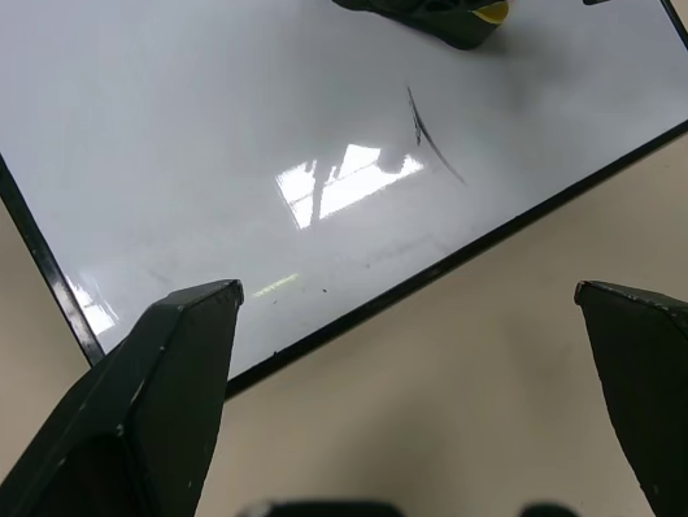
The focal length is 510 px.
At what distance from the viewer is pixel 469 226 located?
0.176 metres

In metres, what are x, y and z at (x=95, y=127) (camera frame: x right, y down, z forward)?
(-0.073, -0.039, 0.154)

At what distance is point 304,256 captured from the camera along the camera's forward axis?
0.531 ft

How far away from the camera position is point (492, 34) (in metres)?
0.192

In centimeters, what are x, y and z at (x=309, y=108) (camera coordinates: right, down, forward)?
(-1.1, -5.1, 17.4)

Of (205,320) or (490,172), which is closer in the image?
(205,320)

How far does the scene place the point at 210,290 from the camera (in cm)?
9.6

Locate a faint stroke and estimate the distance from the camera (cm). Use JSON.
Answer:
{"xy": [423, 131], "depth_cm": 18.1}

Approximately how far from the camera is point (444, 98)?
0.609 feet

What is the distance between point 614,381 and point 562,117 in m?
0.134

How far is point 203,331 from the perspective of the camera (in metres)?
0.083

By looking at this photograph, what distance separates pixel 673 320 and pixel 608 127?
0.149m

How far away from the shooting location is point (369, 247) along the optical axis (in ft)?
0.547

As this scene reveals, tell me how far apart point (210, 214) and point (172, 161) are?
0.066 ft

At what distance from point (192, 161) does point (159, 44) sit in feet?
0.131

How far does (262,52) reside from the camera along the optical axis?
174 millimetres

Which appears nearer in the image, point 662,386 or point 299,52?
point 662,386
